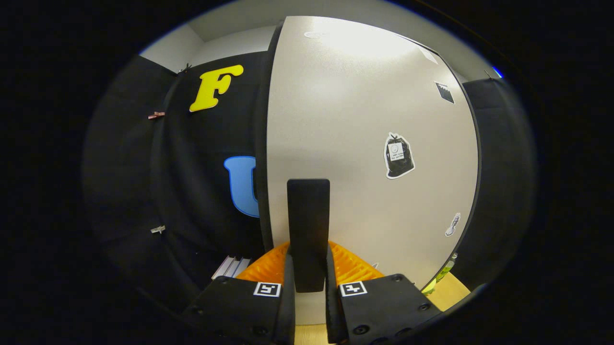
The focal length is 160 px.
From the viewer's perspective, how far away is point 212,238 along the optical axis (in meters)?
0.630

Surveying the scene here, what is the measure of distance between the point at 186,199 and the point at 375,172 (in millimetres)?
817

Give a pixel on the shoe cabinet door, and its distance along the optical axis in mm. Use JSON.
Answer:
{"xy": [364, 125], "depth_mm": 149}

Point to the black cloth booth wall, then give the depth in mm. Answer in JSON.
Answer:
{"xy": [206, 201], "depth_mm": 608}

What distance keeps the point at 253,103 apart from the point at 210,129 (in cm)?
24.0

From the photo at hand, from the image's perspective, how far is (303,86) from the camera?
14.5 cm

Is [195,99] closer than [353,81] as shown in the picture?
No

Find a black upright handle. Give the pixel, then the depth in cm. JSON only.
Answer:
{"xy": [308, 211], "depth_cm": 11.3}

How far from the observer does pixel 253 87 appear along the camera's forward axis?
586 mm

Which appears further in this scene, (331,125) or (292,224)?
(331,125)

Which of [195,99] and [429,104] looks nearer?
[429,104]

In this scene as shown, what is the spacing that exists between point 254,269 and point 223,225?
0.672 m

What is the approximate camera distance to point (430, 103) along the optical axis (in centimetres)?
14.8

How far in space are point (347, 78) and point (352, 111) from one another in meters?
0.053

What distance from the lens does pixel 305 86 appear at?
0.145 meters

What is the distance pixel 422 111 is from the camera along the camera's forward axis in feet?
0.486

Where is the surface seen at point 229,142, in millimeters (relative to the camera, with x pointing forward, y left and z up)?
(591, 346, 180)

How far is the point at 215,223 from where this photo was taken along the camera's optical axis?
0.621 meters

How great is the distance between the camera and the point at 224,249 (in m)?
0.640

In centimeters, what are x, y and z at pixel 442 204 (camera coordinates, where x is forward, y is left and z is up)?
(16.1, -18.4, -4.1)
